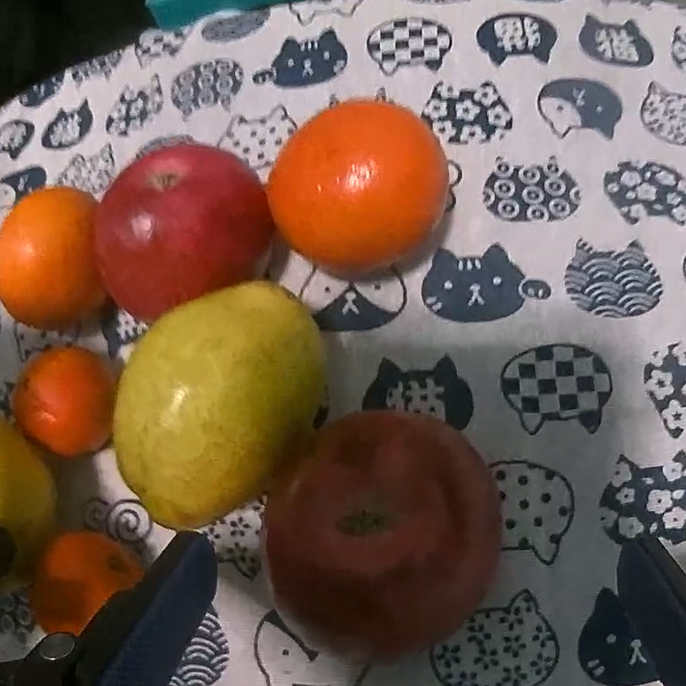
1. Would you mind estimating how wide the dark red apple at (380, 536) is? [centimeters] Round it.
6 cm.
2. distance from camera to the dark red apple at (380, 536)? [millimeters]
118 mm.
